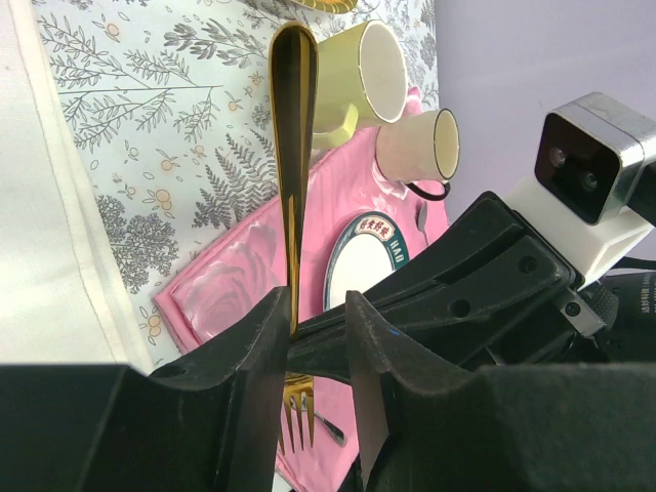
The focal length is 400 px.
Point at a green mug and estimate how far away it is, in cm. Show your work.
Location: (354, 105)
Edges: (359, 25), (359, 127)
Size in the image = 127 - 25 = 102 px
Real size ≈ 7.9 cm
Distance = focal length · real size / size in the image = 400 · 7.9 / 102 = 31.0 cm
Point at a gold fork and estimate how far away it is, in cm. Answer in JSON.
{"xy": [299, 108], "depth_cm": 10.6}
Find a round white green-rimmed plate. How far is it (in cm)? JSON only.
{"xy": [370, 250], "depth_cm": 52.3}
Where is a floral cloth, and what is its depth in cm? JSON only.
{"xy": [162, 82], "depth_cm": 30.5}
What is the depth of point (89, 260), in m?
0.267
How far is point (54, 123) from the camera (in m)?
0.249
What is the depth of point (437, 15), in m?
0.716
